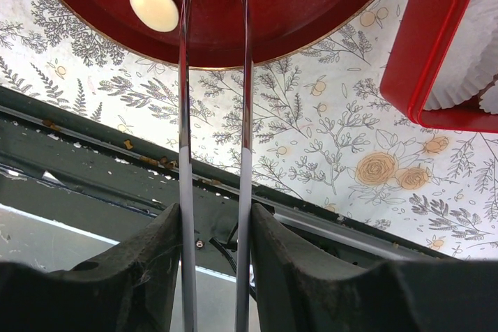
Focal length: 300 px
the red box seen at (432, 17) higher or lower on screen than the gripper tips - Higher
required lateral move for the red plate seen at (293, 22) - Right
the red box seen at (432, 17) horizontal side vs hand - Right
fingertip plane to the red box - 0.120 meters
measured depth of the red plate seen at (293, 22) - 0.235 meters
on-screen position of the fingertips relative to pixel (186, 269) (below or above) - Above
